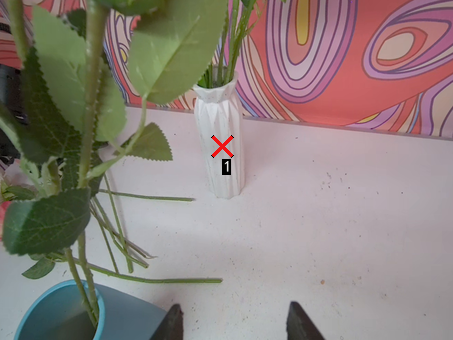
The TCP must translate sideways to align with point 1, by 2.3 cm to the left.
